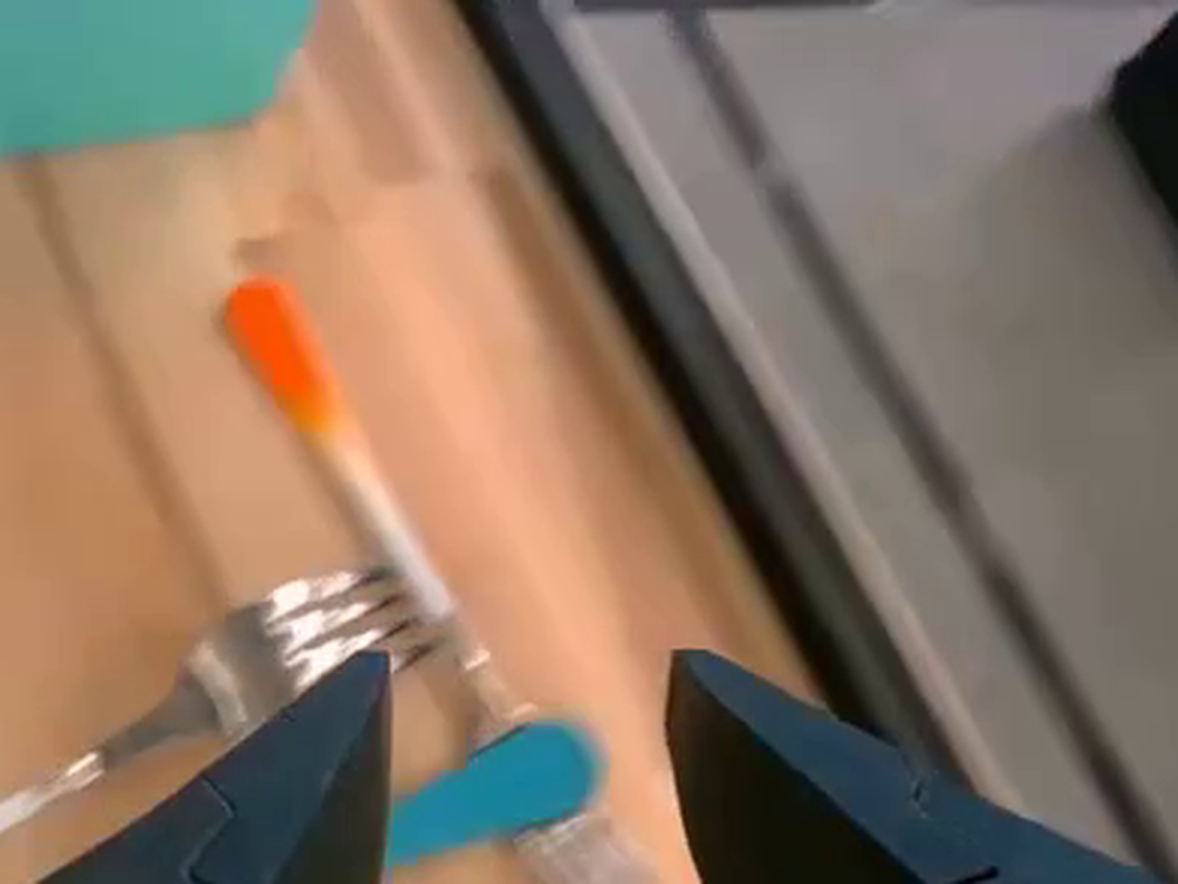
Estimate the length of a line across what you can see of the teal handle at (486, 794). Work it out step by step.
Real size ≈ 2.0 cm
Edges: (471, 755), (506, 841)
Size in the image = √((506 - 471)² + (841 - 755)²) = 93 px
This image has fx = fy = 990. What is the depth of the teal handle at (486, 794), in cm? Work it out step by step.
Distance = focal length · real size / size in the image = 990 · 2.0 / 93 = 21.3 cm
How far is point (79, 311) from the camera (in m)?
0.229
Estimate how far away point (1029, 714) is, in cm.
139.3
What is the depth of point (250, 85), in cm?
24.8
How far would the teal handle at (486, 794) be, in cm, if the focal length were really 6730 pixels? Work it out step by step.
Distance = focal length · real size / size in the image = 6730 · 2.0 / 93 = 144.7 cm
